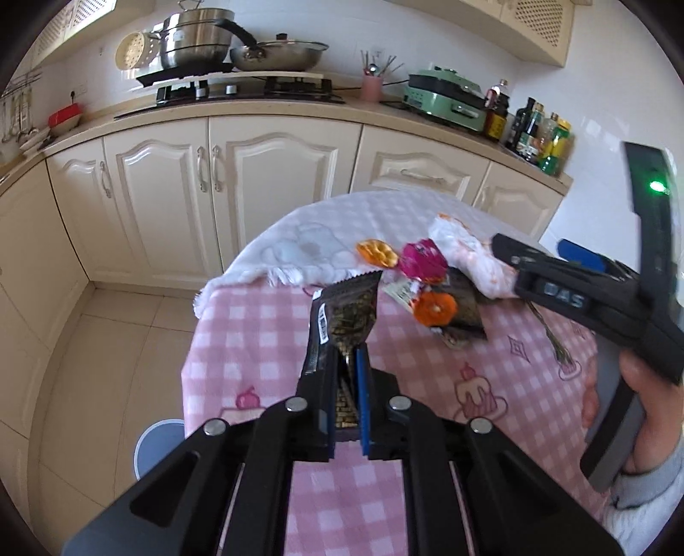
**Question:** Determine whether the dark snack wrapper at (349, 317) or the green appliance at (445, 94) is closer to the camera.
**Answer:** dark snack wrapper

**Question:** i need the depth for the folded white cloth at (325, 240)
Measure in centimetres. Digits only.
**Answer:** 26.7

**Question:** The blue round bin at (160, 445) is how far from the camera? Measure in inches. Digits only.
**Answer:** 17.9

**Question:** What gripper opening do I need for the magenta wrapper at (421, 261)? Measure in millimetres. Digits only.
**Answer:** 41

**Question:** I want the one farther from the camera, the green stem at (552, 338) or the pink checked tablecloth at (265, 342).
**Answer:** green stem

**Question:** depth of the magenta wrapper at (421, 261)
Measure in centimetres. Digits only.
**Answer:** 19.7

